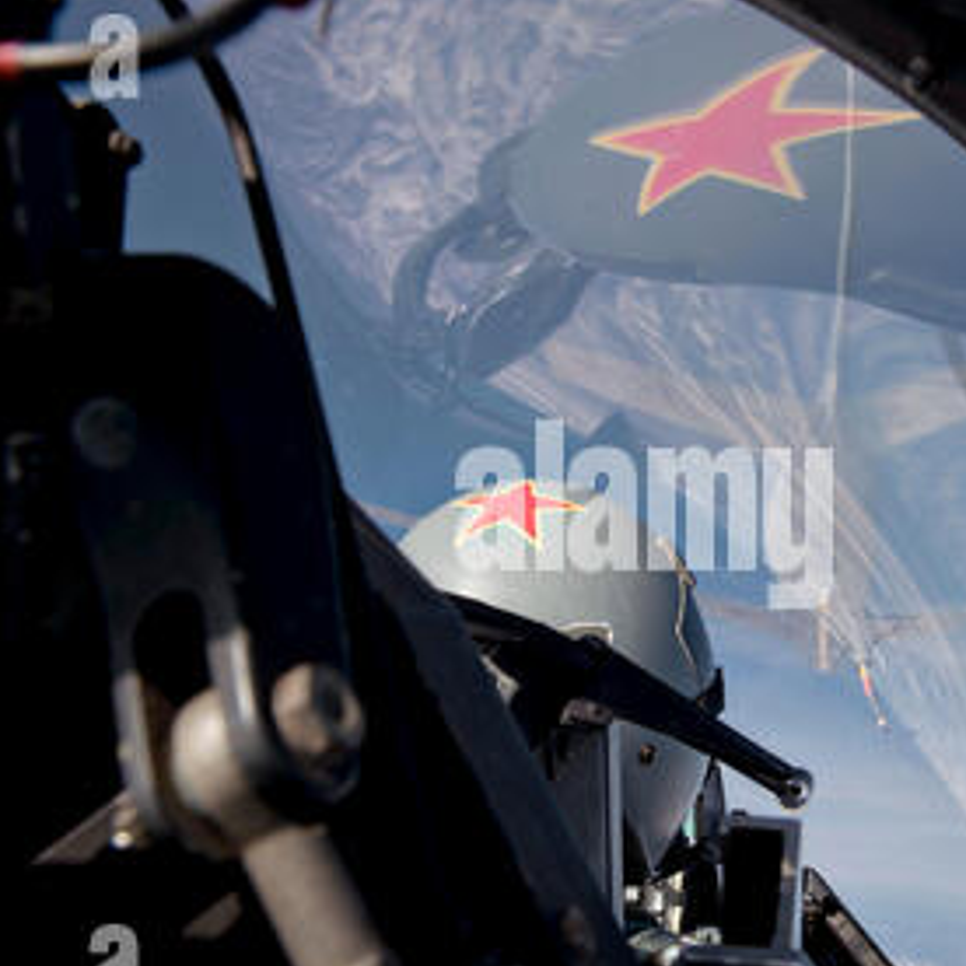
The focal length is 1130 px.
At its longest, the pilot helmet at (589, 603) measures roughly 27.0 cm.
Relative to the camera, the pilot helmet at (589, 603) sits at a depth of 83.2 cm.
